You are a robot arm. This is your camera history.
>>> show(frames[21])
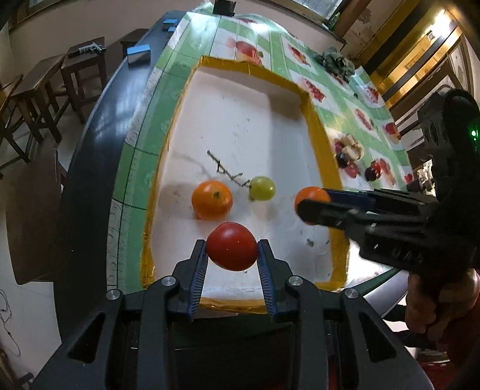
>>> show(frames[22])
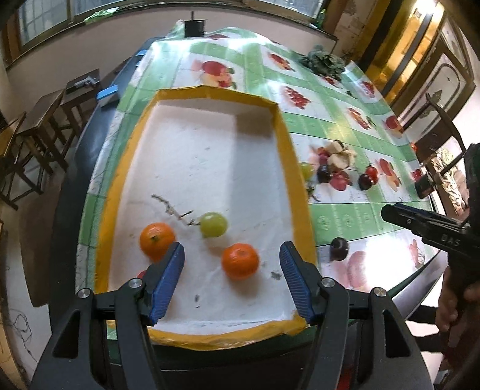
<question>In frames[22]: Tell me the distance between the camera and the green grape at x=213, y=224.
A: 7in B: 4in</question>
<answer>A</answer>
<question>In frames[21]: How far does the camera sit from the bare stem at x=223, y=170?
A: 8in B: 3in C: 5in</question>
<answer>A</answer>
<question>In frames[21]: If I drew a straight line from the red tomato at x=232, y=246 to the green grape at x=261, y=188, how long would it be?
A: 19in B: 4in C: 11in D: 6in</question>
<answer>B</answer>
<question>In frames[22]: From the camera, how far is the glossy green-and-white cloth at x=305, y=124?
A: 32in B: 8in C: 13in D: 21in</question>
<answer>C</answer>
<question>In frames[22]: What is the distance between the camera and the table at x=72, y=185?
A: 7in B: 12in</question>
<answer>A</answer>
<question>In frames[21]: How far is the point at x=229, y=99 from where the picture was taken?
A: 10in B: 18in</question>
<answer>A</answer>
